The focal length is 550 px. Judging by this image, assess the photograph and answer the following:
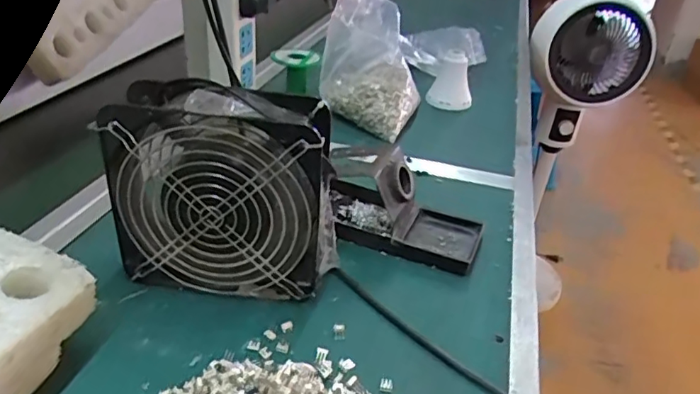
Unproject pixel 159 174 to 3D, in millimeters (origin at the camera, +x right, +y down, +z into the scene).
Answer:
(-129, -15, 375)

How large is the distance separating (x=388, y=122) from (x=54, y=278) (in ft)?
1.40

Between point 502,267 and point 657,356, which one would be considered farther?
point 657,356

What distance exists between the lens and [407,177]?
48.5 centimetres

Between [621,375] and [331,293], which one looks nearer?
[331,293]

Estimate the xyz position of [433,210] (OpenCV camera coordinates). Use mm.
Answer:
(80, 13, 531)

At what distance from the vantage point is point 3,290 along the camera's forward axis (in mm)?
320

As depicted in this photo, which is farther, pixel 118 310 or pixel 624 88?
pixel 624 88

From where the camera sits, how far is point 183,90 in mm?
394

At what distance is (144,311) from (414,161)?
13.29 inches

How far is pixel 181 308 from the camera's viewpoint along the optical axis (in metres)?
0.41

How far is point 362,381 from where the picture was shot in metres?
0.36

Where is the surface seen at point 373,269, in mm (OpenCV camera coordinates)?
(20, 62, 472)

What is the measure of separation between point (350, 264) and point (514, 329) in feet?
0.46

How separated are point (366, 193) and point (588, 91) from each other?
3.303ft

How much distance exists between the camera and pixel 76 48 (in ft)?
2.19

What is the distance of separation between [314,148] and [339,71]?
411 millimetres

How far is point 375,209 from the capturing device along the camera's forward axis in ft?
1.73

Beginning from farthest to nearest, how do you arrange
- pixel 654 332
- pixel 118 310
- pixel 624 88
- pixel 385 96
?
pixel 654 332
pixel 624 88
pixel 385 96
pixel 118 310

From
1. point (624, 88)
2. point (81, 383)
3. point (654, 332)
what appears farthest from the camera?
point (654, 332)

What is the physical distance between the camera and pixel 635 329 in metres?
1.54

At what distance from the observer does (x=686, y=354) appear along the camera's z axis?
1488 millimetres

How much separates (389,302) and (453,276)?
69 millimetres
